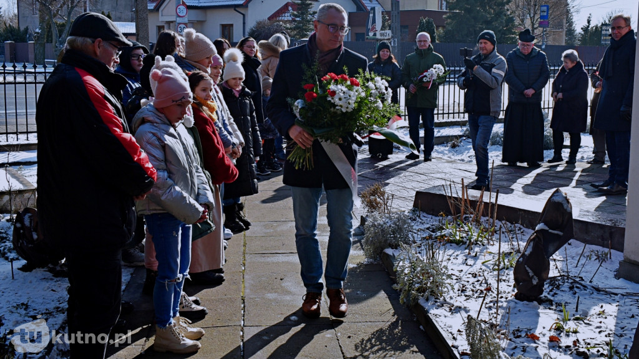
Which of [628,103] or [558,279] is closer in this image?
[558,279]

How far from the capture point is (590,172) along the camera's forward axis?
930 cm

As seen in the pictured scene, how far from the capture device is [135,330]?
3.97 meters

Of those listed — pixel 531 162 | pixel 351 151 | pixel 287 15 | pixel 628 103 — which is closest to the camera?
pixel 351 151

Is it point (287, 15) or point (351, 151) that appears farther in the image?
point (287, 15)

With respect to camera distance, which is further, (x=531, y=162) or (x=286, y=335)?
(x=531, y=162)

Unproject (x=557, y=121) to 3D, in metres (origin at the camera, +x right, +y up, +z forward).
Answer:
(3.83, 0.93, 10.10)

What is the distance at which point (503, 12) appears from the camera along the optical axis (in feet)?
151

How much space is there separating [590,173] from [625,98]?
2007 mm

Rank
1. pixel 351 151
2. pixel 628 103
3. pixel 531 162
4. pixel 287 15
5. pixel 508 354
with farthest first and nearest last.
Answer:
1. pixel 287 15
2. pixel 531 162
3. pixel 628 103
4. pixel 351 151
5. pixel 508 354

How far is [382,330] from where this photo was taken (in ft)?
13.2

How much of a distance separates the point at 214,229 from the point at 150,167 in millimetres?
1531

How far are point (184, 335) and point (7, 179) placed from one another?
366 centimetres

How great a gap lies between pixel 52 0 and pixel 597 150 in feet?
142

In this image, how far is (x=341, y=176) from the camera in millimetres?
4152

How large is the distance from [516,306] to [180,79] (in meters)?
2.53

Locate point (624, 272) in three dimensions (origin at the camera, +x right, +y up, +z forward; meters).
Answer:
(2.16, -0.66, 4.45)

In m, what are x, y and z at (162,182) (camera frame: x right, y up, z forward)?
(-0.88, -0.02, 3.51)

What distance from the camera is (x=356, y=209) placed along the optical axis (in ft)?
23.1

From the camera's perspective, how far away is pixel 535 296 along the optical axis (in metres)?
4.07

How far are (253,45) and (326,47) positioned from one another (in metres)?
4.50

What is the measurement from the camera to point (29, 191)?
6.14 m

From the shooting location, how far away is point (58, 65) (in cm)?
299
